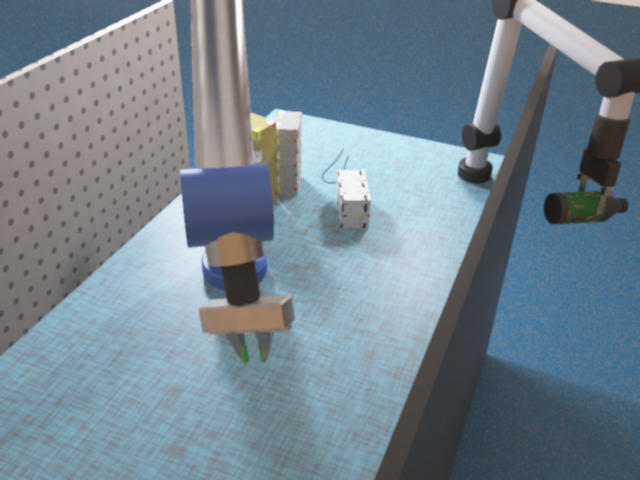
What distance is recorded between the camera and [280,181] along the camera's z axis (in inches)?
62.12

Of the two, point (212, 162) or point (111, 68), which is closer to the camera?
point (212, 162)

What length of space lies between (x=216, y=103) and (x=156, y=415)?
19.93 inches

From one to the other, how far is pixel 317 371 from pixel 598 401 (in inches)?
49.49

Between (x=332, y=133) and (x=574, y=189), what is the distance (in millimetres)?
1618

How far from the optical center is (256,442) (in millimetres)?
1027

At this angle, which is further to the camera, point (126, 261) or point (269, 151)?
point (269, 151)

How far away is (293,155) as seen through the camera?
1535 millimetres

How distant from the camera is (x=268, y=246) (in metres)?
1.432

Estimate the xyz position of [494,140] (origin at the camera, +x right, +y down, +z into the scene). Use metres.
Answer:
(0.415, -0.237, 1.607)

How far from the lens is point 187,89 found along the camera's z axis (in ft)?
12.534

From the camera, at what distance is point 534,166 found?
319.7cm

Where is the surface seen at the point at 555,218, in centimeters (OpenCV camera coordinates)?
(45.0, -4.1, 129.1)

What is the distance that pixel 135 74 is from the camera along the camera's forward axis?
6.070ft

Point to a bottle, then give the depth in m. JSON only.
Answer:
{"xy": [580, 207], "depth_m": 1.279}

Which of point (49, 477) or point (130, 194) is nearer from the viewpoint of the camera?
point (49, 477)

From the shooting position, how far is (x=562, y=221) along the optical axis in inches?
50.61

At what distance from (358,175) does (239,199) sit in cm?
75.5
